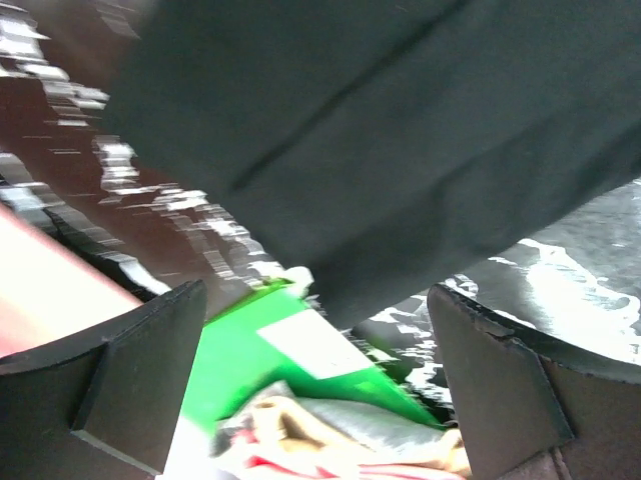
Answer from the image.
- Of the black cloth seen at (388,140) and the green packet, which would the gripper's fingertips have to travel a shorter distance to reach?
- the black cloth
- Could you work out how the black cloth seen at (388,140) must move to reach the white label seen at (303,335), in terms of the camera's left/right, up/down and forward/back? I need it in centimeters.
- left by 4.7 centimeters, down by 12.0 centimeters, forward by 8.1 centimeters
